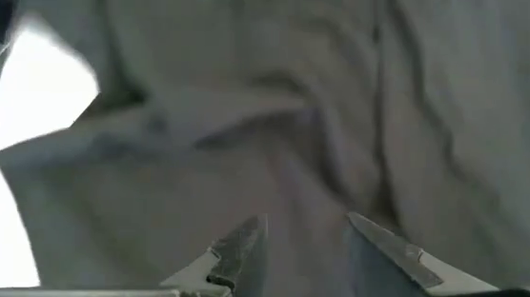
**Question:** On which side, left or right, of the fingers is the cloth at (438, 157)? Answer in JSON.
**Answer:** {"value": "right"}

**Question:** How far ahead of the fingertips, along the approach axis, is the cloth, in m? Answer in JSON.
**Answer:** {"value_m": 0.129}

